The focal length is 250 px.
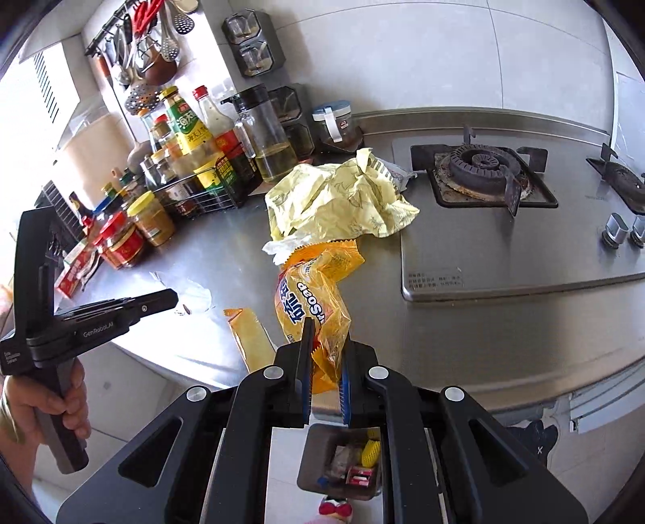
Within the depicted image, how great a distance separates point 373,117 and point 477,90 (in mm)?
284

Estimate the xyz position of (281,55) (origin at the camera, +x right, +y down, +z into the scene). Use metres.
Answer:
(-0.092, -0.485, 0.416)

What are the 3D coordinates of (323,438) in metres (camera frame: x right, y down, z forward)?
(0.005, 0.484, 0.570)

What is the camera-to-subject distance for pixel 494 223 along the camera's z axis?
9.19 inches

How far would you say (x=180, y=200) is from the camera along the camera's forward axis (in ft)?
1.481

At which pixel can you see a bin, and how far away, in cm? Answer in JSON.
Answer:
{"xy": [343, 464], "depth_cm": 55.3}

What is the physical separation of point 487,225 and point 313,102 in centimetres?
50.4

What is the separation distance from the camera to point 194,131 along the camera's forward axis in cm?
34.5

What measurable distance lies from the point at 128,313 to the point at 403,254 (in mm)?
249

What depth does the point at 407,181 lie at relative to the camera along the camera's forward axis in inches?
13.09

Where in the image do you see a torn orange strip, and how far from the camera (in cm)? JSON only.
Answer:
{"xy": [250, 339], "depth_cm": 16.3}

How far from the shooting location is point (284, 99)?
0.439m

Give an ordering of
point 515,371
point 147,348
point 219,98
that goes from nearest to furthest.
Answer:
point 515,371 → point 147,348 → point 219,98

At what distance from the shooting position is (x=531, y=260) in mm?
187

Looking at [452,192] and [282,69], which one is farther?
[282,69]

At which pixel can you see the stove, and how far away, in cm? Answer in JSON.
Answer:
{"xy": [480, 173], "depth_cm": 26.7}

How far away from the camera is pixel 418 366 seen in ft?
0.569

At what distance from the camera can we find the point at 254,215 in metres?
0.406

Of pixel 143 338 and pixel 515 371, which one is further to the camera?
pixel 143 338

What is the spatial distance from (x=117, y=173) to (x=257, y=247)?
23.25 inches
